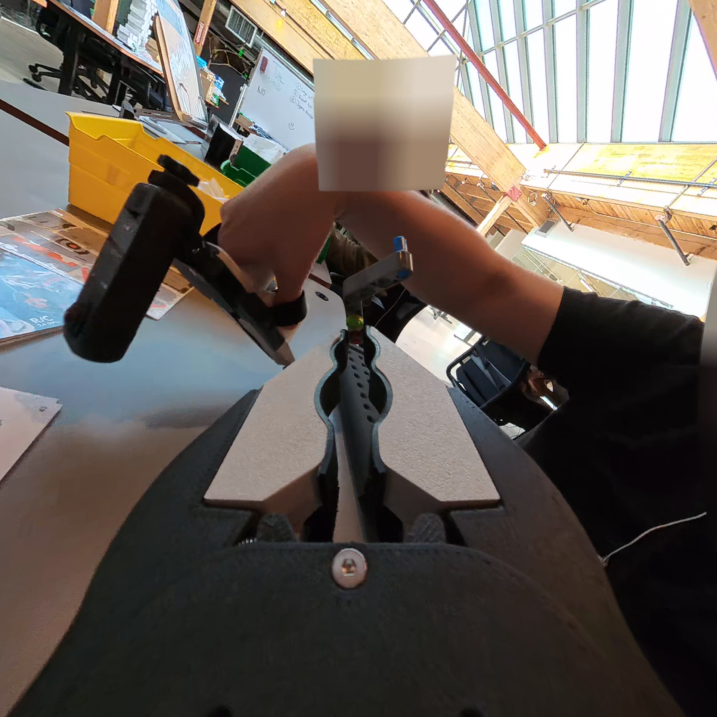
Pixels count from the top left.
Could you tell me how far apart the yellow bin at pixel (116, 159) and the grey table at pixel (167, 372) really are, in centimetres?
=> Approximately 29.3 cm.
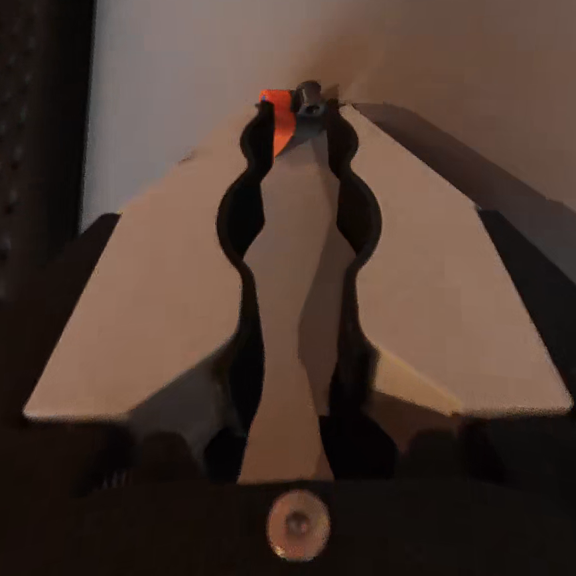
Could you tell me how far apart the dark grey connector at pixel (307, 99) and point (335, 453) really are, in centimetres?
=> Approximately 9.4 cm.
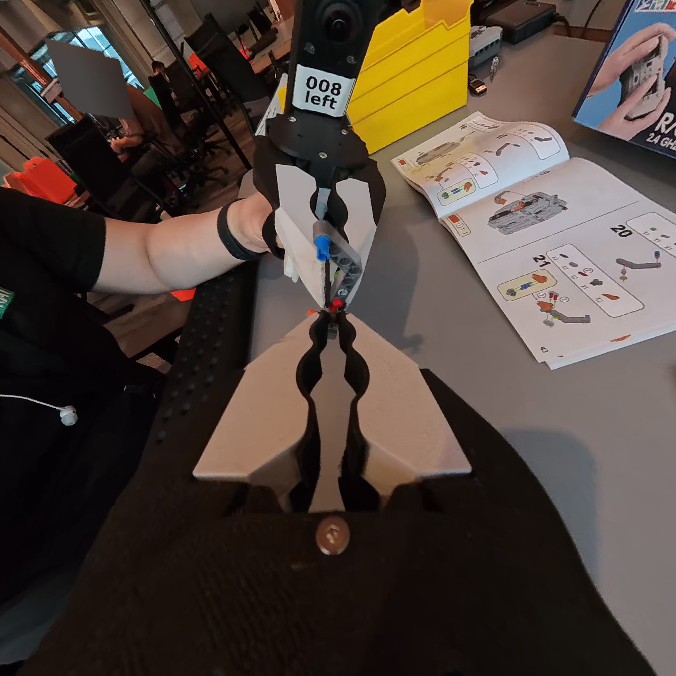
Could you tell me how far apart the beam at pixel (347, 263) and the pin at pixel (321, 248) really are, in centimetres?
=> Approximately 1.7 cm.
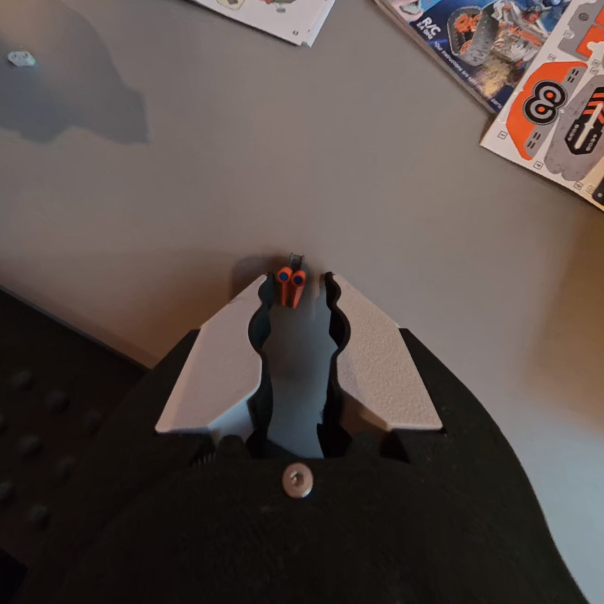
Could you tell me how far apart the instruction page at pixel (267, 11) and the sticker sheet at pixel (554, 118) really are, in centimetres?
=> Approximately 20.3 cm.
